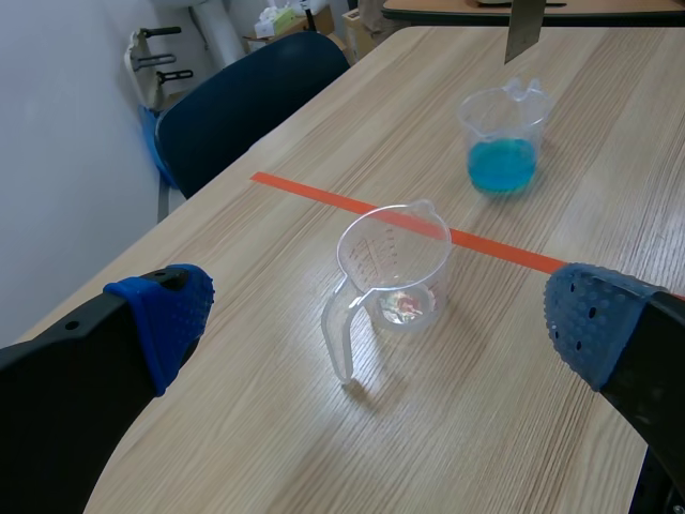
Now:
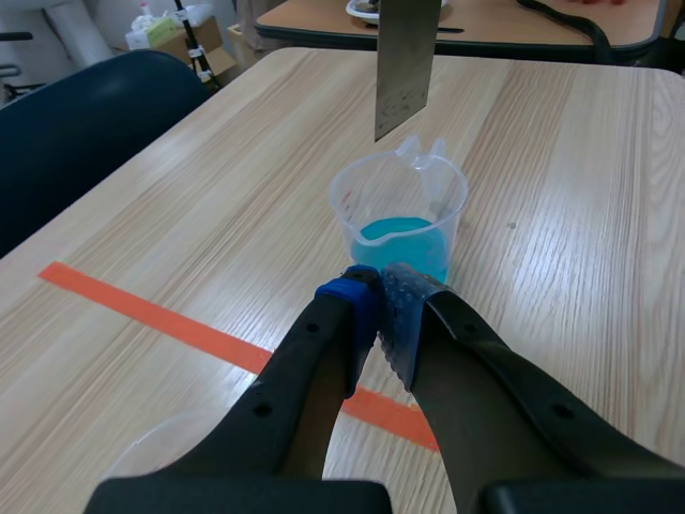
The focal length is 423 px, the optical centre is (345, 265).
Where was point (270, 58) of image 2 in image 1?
[398, 34]
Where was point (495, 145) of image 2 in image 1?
[581, 93]
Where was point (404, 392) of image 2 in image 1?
[500, 236]
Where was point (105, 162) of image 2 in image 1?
[275, 114]
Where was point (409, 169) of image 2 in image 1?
[511, 101]
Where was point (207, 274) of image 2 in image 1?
[364, 177]
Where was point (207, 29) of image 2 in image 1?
[322, 17]
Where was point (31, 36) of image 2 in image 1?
[180, 30]
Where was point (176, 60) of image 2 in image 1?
[327, 38]
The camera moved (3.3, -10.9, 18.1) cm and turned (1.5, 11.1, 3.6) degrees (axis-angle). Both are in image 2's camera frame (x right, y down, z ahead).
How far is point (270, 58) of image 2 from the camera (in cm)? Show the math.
Match in image 1: (398, 34)
Lens distortion: small
Without the rotation = (398, 34) rotated by (-1.5, -11.1, -3.6) degrees = (302, 48)
Disparity in x = 302 - 270 = 32 px
Pixels from centre = 302 - 345 = -43 px
Depth = (focal length * move right - pixels from centre * move ahead) / disparity = (423 * 3.3 - (-43) * 18.1) / 32 = (1395.9 - (-778.3)) / 32 = 2174.2 / 32 = 67.9 cm
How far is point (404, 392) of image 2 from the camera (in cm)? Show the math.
Match in image 1: (500, 236)
Lens distortion: small
Without the rotation = (500, 236) rotated by (-1.5, -11.1, -3.6) degrees = (410, 242)
Disparity in y = 242 - 392 = -150 px
Pixels from centre = 242 - 265 = -23 px
Depth = (focal length * move down - pixels from centre * move ahead) / disparity = (423 * (-10.9) - (-23) * 18.1) / (-150) = (-4610.7 - (-416.3)) / (-150) = -4194.4 / (-150) = 28.0 cm
